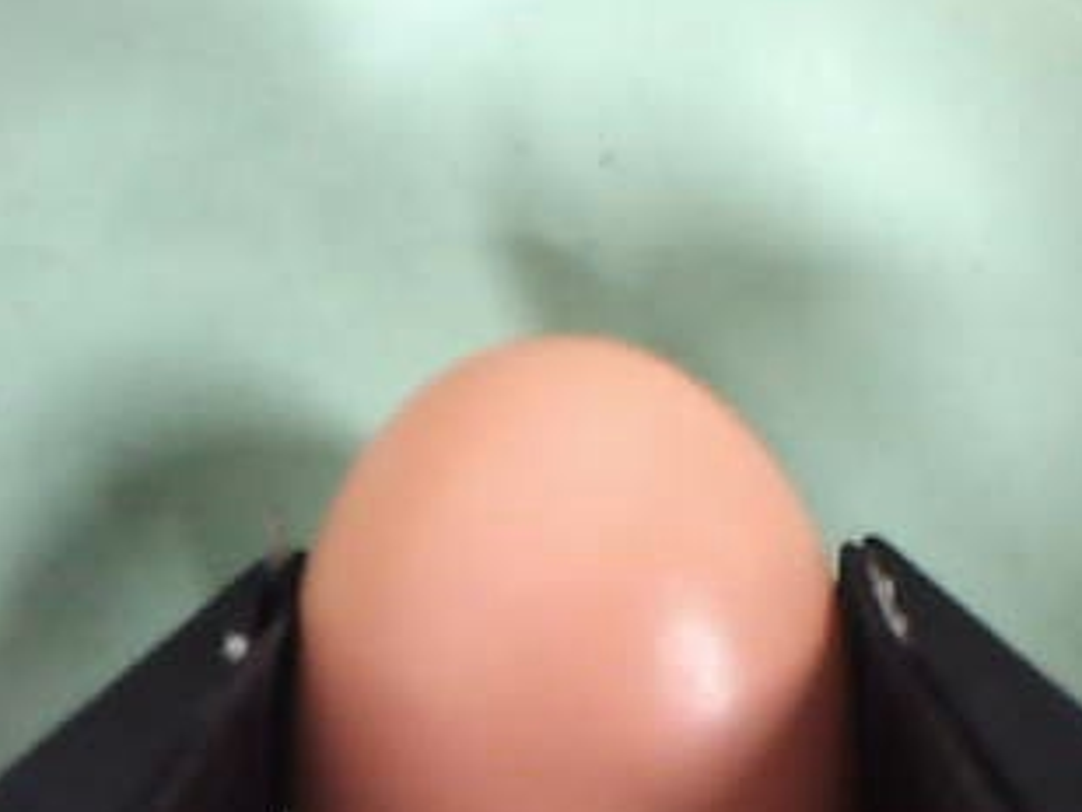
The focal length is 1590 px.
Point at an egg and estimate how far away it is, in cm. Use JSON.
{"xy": [579, 761], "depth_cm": 9.7}
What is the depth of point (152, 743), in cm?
9.5
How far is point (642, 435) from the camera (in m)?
0.110
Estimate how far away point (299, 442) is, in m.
0.153
